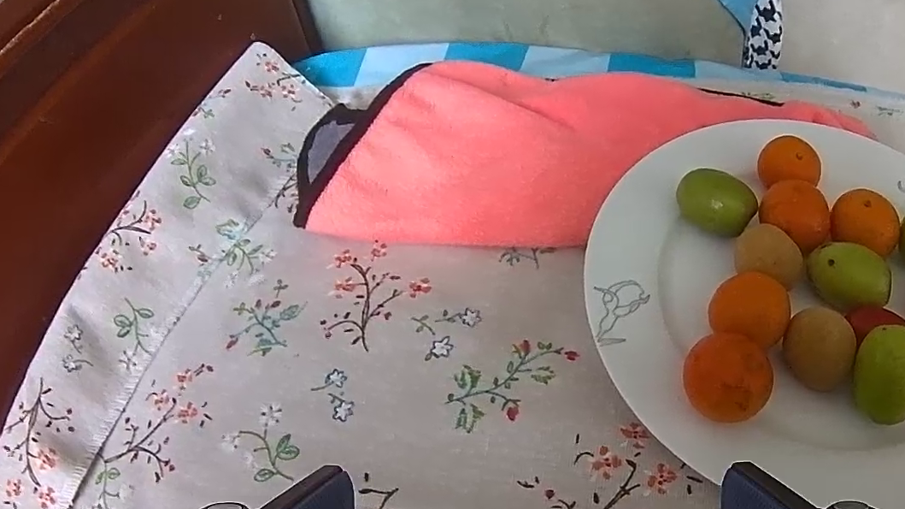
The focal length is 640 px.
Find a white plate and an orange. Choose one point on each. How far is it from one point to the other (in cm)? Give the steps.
White plate: pixel (655, 270), depth ~ 26.1 cm
Orange: pixel (725, 375), depth ~ 20.7 cm
Offset across the image ~ 4.1 cm
Depth offset = 26.1 - 20.7 = 5.4 cm
Distance = sqrt(offset across the image**2 + depth offset**2) = sqrt(4.1**2 + 5.4**2) = 6.8 cm
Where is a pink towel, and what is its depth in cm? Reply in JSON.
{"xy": [474, 154], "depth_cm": 29.4}
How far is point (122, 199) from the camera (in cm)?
29.2
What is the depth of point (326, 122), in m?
0.353
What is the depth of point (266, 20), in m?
0.377
